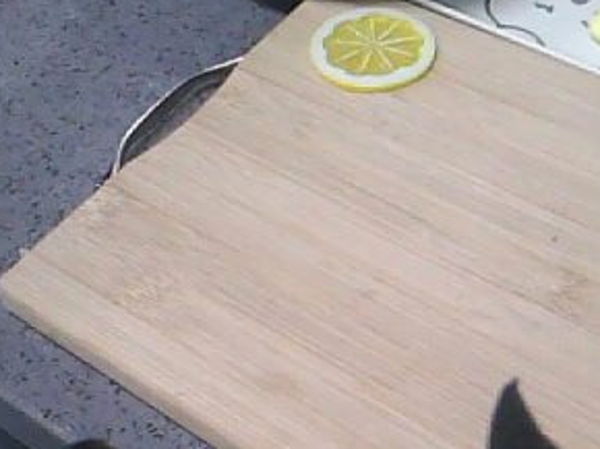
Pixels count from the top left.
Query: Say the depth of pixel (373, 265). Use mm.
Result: 397
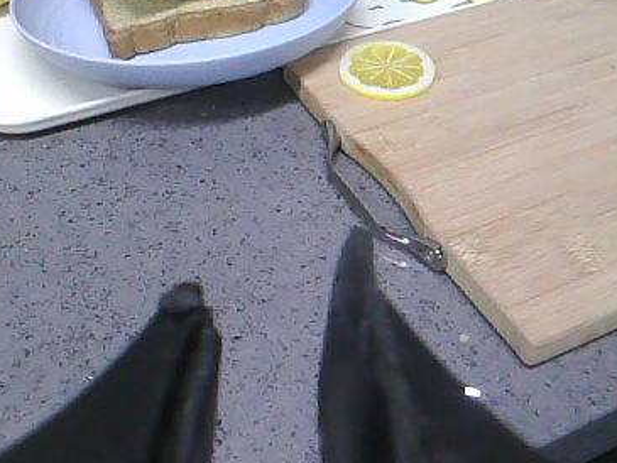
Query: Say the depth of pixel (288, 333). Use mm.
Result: 373
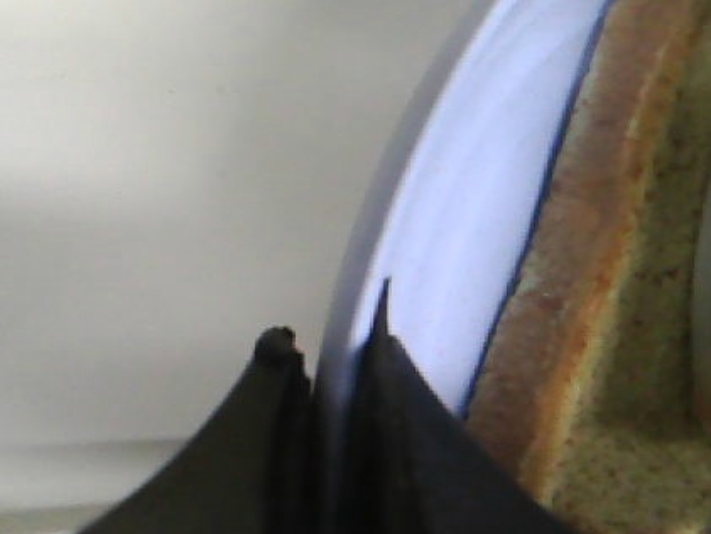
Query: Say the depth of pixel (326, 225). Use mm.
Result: 263
